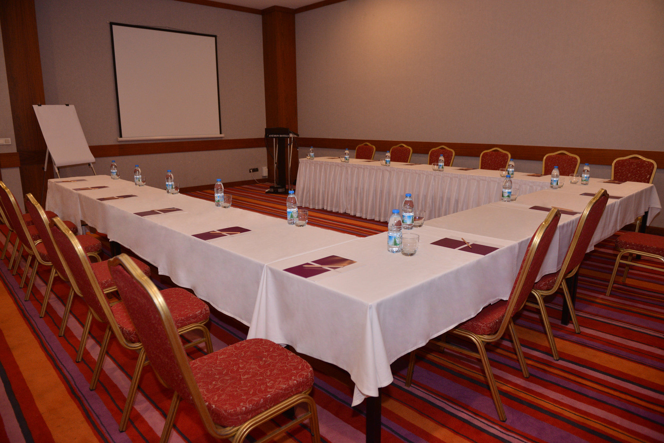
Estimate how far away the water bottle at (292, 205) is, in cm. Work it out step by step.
Edges: (291, 189), (292, 224)
True size ~ 21.1 cm
Size in pixels = sqrt((292 - 291)**2 + (224 - 189)**2) = 35 px
Focal length ~ 440 px
Depth = focal length * true size / size in pixels = 440 * 21.1 / 35 = 265.3 cm
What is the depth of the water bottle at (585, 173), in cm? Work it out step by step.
Edges: (587, 163), (584, 184)
True size ~ 20.6 cm
Size in pixels = sqrt((587 - 584)**2 + (184 - 163)**2) = 21 px
Depth = focal length * true size / size in pixels = 440 * 20.6 / 21 = 431.6 cm
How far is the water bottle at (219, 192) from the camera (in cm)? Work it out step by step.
Edges: (218, 178), (219, 206)
True size ~ 20.6 cm
Size in pixels = sqrt((219 - 218)**2 + (206 - 178)**2) = 28 px
Depth = focal length * true size / size in pixels = 440 * 20.6 / 28 = 323.7 cm
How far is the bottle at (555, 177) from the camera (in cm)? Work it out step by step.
Edges: (556, 165), (553, 189)
True size ~ 20.9 cm
Size in pixels = sqrt((556 - 553)**2 + (189 - 165)**2) = 24 px
Depth = focal length * true size / size in pixels = 440 * 20.9 / 24 = 383.2 cm
